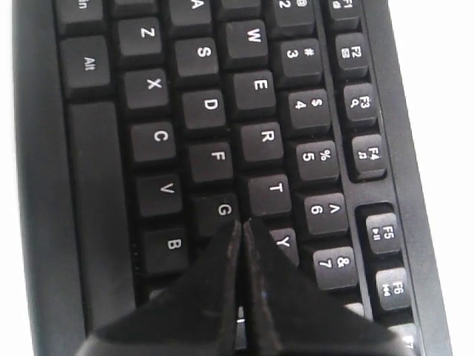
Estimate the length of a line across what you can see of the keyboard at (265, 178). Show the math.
Actual size ≈ 14.3 cm
Opposite edges: (19, 178), (418, 178)
Size in pixels = 418 − 19 = 399 px
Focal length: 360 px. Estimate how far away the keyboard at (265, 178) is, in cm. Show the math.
Depth = focal length × actual size / size in pixels = 360 × 14.3 / 399 = 12.9 cm
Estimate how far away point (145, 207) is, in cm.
12.5
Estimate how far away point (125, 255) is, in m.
0.124
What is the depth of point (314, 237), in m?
0.129
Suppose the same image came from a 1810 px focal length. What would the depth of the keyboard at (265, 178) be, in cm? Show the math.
Depth = focal length × actual size / size in pixels = 1810 × 14.3 / 399 = 64.9 cm
